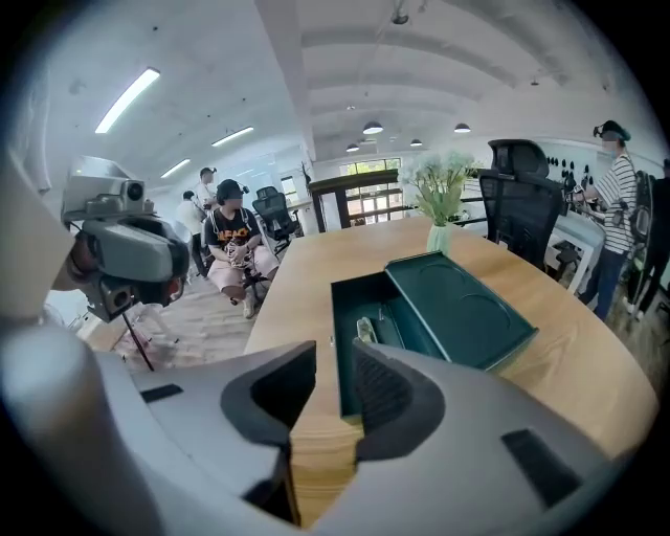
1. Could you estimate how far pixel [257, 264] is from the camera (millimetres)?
Around 1284 millimetres.
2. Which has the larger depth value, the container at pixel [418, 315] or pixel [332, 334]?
Pixel [332, 334] is the farther one.
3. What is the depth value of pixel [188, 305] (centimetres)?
Estimated at 189 centimetres.
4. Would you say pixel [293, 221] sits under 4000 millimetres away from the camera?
Yes
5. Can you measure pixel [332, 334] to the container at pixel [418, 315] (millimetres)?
Around 160 millimetres, point to point.
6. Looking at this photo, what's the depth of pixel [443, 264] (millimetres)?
That's 281 millimetres.
